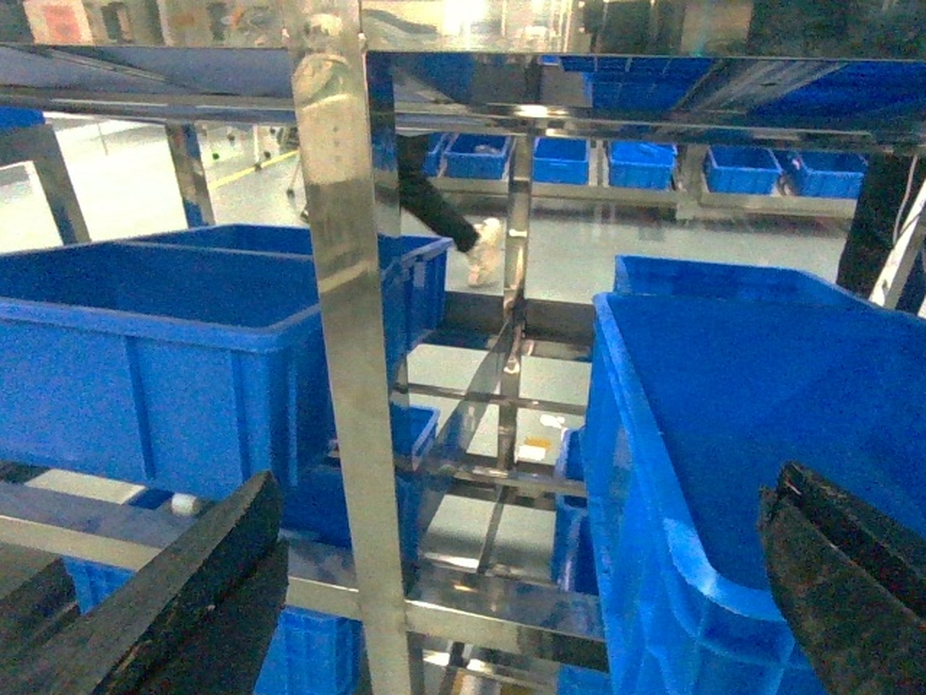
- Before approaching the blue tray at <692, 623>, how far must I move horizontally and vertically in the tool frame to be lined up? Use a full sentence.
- In the gripper's frame, pointing the fingers straight at the blue tray at <692, 623> calls for a shift of 83 mm right and 150 mm down.
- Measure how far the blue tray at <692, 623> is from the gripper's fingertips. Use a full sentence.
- Distance from the claw tips to the blue tray at <692, 623> is estimated at 189 mm.
